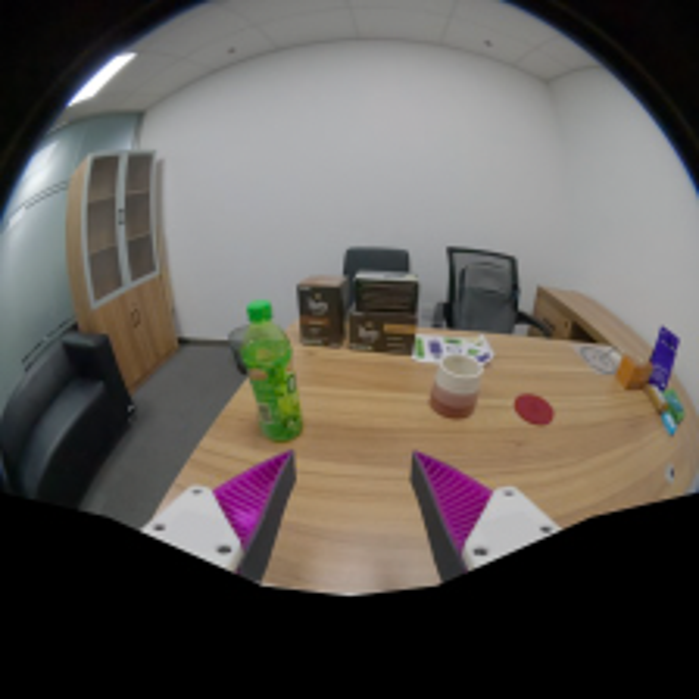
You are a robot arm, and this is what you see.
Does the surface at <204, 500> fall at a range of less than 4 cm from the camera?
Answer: no
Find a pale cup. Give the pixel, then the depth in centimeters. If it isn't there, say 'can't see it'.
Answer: <460, 382>, 38.1 cm
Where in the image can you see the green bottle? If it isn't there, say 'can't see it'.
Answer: <273, 369>
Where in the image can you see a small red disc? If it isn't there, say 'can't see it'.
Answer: <535, 407>
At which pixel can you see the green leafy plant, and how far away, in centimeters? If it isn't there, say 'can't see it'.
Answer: can't see it
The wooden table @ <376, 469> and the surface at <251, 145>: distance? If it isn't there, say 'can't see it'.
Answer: 208.8 cm
